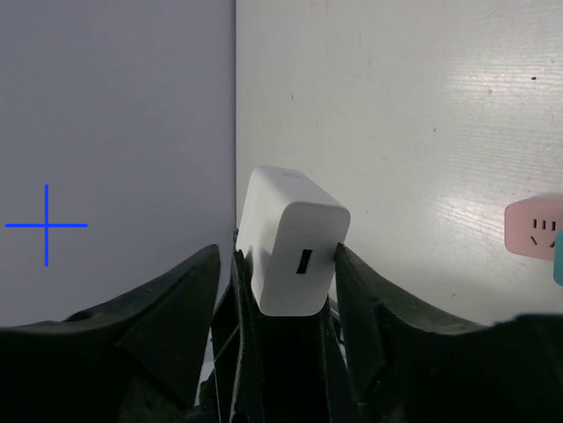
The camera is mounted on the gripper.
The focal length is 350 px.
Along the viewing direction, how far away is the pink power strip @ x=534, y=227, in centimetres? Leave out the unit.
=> 27.3
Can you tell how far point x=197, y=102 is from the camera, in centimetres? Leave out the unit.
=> 72.4
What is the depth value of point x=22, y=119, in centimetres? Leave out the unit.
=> 57.0
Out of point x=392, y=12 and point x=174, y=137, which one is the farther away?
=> point x=174, y=137
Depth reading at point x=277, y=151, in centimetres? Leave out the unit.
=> 64.0
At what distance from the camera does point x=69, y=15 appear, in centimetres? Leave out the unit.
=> 56.9
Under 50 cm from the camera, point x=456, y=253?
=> Yes.
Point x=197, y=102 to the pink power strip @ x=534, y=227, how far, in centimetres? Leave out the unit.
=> 64.1
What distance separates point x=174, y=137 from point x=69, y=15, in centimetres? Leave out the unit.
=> 26.2
